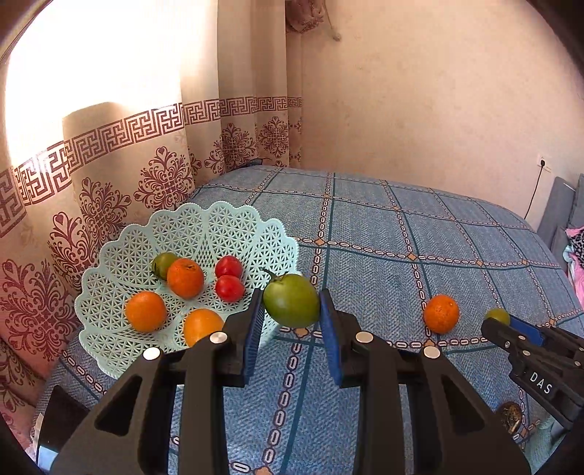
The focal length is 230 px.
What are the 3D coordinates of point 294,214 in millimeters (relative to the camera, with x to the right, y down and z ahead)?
(7, -38, 337)

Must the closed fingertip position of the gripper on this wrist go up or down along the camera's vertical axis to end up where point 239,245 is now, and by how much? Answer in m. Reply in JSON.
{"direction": "up", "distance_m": 0.028}

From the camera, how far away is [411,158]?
3.151ft

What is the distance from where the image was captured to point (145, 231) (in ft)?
0.76

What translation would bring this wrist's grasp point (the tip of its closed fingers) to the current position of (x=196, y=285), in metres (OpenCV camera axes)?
(-0.089, 0.008, 0.068)

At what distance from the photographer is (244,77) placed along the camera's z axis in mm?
465

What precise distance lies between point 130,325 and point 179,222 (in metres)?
0.14

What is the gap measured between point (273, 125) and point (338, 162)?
19.67 inches

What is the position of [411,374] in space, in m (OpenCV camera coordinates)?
(0.044, 0.049, 0.062)

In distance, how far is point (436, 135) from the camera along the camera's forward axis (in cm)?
85.2

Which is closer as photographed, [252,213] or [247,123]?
[252,213]

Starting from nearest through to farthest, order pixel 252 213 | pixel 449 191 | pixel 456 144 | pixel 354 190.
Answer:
pixel 252 213, pixel 354 190, pixel 456 144, pixel 449 191

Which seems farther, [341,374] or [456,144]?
[456,144]

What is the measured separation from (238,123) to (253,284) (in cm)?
48.6

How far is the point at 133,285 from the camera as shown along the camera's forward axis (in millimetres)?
201

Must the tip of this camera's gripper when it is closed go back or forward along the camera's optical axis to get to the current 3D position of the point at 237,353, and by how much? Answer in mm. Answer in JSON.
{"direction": "back", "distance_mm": 57}

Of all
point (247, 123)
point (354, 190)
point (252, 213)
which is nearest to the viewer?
point (252, 213)

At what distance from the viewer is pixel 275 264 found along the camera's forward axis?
21.3 cm

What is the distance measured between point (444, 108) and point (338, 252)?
1.07m

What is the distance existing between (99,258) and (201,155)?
13.72 inches

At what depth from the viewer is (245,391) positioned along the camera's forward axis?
0.463ft

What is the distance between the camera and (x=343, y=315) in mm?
96

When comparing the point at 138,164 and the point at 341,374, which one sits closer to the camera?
the point at 341,374

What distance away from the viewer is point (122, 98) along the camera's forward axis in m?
0.23

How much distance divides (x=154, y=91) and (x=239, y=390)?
1.391 ft

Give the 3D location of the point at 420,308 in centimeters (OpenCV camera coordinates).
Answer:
(14.0, 7.3, 20.5)

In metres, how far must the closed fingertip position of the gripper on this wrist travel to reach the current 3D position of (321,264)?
0.13
